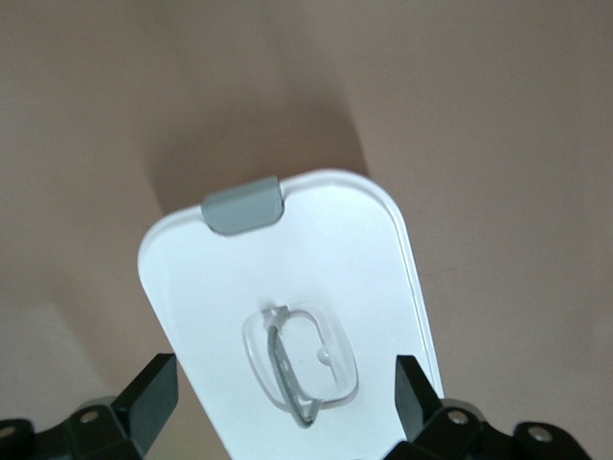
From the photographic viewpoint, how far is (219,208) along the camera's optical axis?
0.945 ft

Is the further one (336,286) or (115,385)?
(115,385)

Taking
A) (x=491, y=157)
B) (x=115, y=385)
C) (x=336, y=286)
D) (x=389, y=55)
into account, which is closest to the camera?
(x=336, y=286)

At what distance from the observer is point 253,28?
1.260ft

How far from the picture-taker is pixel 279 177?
439mm

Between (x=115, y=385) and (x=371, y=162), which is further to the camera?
(x=115, y=385)

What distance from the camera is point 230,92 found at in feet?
1.339

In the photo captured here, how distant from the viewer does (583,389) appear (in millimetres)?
519

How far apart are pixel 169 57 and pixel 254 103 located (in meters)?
0.102

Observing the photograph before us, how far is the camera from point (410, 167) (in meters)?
0.424

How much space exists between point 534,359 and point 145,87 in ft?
1.984

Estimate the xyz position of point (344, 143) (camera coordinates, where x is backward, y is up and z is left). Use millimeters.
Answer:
(-419, 103, -39)

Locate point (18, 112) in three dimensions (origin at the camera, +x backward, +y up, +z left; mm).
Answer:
(-431, 142, 340)

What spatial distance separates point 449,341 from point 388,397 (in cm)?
18.3

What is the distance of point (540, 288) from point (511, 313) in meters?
0.047

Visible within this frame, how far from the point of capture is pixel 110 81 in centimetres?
41.2

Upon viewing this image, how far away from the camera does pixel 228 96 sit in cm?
40.9

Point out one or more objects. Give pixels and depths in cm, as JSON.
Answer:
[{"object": "box", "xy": [287, 315], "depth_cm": 33.2}]
